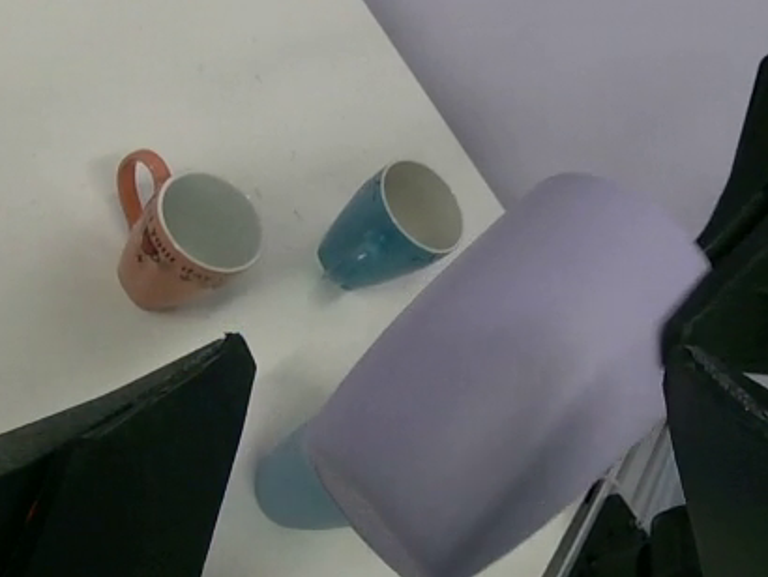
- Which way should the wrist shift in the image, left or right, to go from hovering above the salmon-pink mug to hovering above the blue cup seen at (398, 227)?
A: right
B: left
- A: right
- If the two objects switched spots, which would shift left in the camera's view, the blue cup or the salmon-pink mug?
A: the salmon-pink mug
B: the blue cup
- B: the blue cup
